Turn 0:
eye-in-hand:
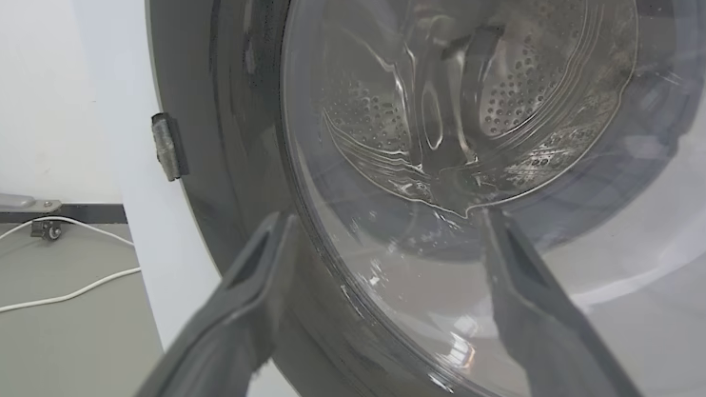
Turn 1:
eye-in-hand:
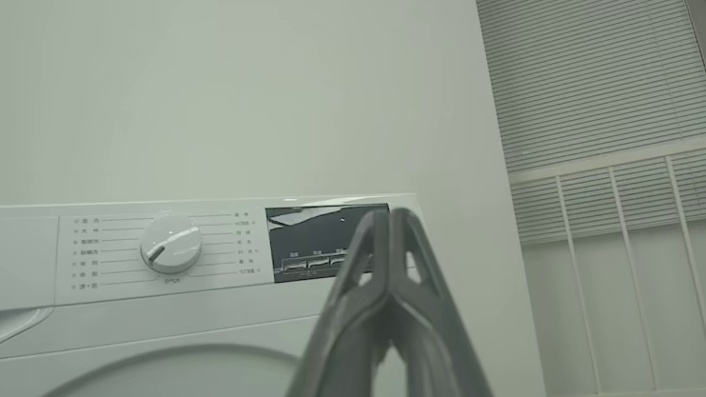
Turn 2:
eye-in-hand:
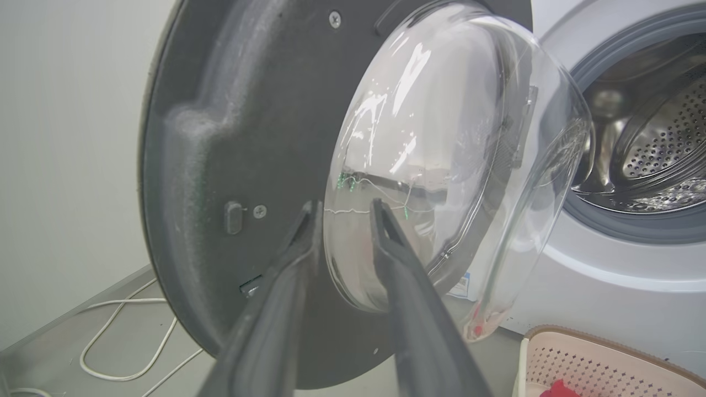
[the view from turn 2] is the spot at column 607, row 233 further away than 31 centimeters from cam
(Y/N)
Y
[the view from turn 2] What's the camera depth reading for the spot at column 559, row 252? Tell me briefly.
About 49.6 centimeters from the camera.
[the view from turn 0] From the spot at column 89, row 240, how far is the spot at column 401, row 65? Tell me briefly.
roughly 95.1 centimeters
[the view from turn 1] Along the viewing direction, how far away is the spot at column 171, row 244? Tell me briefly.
Depth: 47.8 centimeters.
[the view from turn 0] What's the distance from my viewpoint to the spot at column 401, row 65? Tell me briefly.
Estimated at 38.4 centimeters.
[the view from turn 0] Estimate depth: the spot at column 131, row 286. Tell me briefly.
Its depth is about 93.5 centimeters.
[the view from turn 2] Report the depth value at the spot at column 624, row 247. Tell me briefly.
Its depth is about 44.0 centimeters.
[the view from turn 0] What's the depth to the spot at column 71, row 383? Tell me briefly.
Around 73.7 centimeters.
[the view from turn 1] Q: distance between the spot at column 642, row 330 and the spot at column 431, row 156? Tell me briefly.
About 103.1 centimeters, straight-line.
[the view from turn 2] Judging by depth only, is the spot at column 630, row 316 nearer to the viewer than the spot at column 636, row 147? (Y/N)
Y
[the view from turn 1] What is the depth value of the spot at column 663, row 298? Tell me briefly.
Roughly 150.7 centimeters.
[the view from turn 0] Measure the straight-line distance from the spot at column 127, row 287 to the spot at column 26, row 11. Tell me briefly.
Somewhere around 54.8 centimeters.
